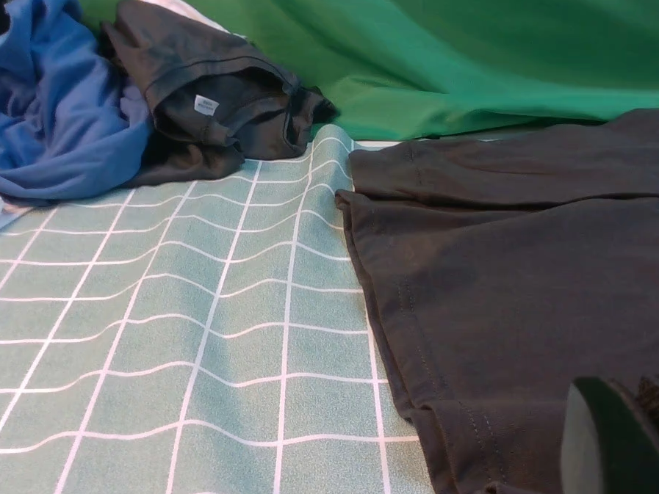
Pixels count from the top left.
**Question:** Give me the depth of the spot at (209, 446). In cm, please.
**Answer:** 31.1

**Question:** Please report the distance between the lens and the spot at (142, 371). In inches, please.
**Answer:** 14.0

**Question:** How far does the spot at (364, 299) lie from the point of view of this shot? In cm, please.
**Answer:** 40.3

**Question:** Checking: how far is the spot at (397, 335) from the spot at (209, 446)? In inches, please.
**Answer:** 4.7

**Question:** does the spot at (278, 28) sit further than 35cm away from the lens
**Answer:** yes

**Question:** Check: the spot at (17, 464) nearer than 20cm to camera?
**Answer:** no

